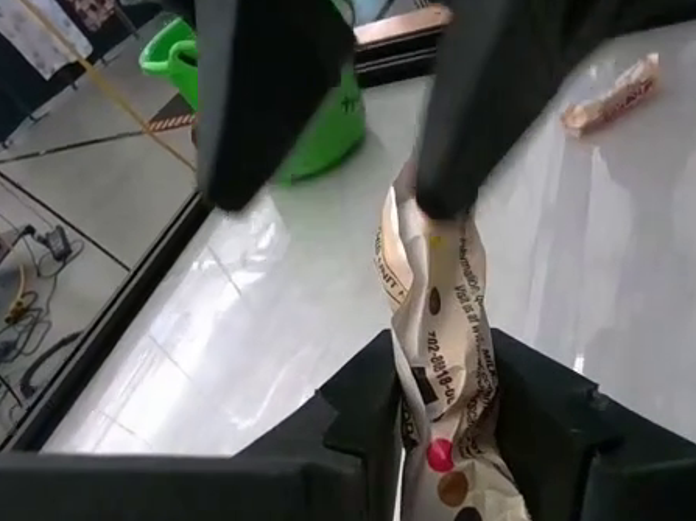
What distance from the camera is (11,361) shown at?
211.7 cm

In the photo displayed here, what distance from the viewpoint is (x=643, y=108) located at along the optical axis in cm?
32.3

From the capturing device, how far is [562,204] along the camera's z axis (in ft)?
0.97

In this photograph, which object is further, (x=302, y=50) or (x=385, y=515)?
(x=302, y=50)

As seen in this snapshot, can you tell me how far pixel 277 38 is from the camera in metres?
0.12

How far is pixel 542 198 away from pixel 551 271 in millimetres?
62

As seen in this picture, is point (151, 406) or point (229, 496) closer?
point (229, 496)

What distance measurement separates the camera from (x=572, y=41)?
84 millimetres

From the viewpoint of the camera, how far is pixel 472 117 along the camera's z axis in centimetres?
7.5

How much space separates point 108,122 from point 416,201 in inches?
168.16

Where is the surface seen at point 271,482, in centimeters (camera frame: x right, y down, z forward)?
(-0.5, 1.5, 3.5)

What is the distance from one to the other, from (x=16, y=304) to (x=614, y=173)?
2.70 metres

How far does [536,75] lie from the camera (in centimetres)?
8.1

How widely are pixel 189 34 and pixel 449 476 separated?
420 mm

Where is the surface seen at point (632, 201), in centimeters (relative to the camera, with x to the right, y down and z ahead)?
(16.3, -3.4, 27.4)

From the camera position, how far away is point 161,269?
43.1 centimetres

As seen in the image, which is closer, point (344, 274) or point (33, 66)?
point (344, 274)

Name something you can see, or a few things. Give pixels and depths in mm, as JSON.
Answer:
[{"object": "pale candy", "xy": [436, 324], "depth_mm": 87}]
